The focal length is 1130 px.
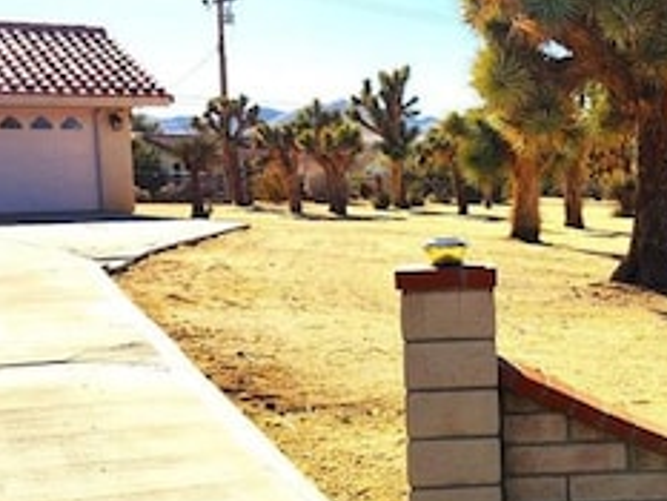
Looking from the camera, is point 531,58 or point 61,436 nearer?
point 61,436

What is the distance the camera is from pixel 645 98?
16010mm

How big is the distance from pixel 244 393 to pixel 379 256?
10835mm

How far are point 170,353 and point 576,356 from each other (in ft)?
13.5

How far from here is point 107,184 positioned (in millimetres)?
25796

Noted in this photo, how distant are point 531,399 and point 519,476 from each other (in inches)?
12.5

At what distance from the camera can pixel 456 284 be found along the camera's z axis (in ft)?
14.0

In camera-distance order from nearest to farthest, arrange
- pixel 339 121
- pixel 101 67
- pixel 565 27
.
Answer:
pixel 565 27 < pixel 101 67 < pixel 339 121

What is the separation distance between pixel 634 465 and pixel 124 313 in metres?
6.10

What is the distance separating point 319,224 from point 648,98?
12118 mm

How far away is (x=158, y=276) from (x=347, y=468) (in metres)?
7.63

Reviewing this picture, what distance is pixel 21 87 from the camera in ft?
81.5

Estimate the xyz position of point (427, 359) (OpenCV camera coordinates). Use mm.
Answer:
(361, 415, 4338)

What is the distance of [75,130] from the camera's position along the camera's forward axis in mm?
25669

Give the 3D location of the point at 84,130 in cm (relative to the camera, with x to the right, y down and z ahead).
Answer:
(-519, -256, 2575)

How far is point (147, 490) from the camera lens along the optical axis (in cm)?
505

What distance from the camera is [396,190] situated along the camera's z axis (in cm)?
4561

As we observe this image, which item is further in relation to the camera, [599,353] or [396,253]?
[396,253]

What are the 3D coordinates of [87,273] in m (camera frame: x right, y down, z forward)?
(-2.49, 0.24, 12.45)

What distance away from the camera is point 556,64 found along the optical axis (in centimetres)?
1638

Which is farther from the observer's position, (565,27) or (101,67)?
(101,67)

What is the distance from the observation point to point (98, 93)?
25.3 m

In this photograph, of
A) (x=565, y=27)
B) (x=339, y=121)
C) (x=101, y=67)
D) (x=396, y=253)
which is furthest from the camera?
(x=339, y=121)
